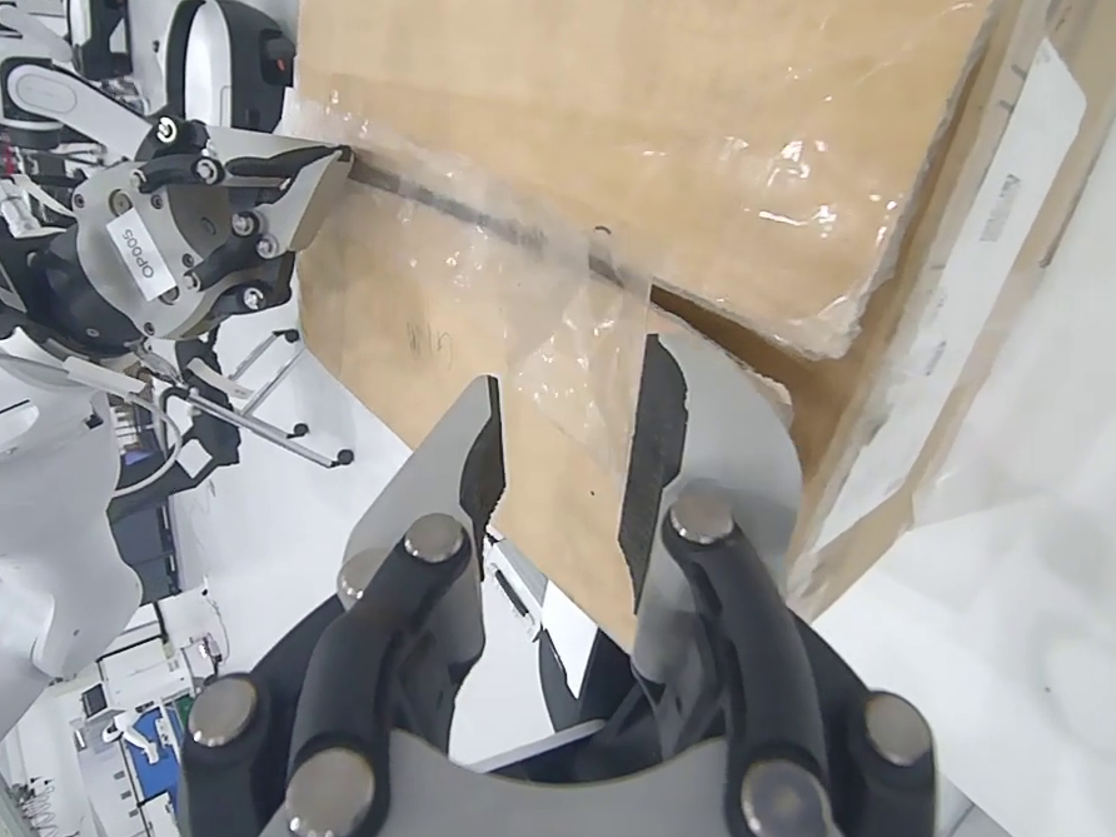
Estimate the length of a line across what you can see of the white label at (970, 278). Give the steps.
Real size ≈ 12.3 cm
Opposite edges: (860, 518), (1068, 68)
Size in pixels = √((1068 - 860)² + (518 - 68)²) = 496 px
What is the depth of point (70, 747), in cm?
477.1
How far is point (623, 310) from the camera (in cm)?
15.5
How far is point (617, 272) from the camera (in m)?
0.153
